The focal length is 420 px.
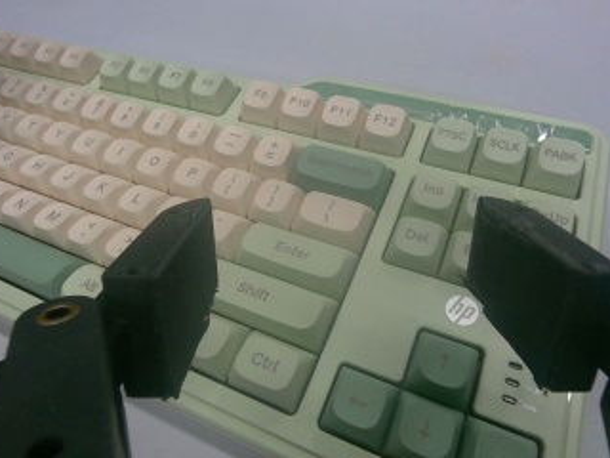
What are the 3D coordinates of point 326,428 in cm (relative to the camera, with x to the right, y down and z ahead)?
(0.6, 5.6, 11.6)

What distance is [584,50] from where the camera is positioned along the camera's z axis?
0.24 m

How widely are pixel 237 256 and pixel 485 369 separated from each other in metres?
0.09

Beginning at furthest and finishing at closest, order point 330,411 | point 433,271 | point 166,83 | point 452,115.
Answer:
point 166,83 > point 452,115 > point 433,271 > point 330,411

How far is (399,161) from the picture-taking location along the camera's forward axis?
0.535ft

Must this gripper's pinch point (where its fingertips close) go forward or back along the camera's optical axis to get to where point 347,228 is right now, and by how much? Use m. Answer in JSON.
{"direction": "forward", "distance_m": 0.032}

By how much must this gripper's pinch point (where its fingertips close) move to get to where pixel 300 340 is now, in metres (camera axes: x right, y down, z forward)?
(-0.013, 0.028, 0.017)

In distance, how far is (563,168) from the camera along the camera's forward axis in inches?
5.56

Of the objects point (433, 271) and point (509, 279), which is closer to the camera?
point (509, 279)

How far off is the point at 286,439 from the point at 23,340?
78 millimetres

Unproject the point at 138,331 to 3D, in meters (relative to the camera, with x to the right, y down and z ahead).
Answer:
(-0.028, 0.017, 0.070)

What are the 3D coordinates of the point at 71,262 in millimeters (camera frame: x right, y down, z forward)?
(-87, 12, 155)

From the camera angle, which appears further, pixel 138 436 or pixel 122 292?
pixel 138 436

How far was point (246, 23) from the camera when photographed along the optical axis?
0.971 ft

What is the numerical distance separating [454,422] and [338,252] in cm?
6.1

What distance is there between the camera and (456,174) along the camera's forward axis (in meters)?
0.15

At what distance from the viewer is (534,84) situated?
8.87 inches

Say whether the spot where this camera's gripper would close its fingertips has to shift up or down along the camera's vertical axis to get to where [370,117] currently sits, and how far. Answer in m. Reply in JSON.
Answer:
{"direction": "up", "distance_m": 0.051}

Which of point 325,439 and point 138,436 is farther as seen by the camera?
point 138,436

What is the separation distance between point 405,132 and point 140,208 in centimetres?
10.8

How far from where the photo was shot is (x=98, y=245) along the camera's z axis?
0.508ft

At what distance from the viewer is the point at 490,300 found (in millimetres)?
90

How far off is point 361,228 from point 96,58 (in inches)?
6.94

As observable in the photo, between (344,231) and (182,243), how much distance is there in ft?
0.24

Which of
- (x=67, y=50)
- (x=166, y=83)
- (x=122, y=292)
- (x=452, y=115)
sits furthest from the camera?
(x=67, y=50)

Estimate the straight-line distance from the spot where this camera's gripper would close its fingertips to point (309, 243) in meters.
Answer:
0.03

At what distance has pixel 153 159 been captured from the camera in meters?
0.17
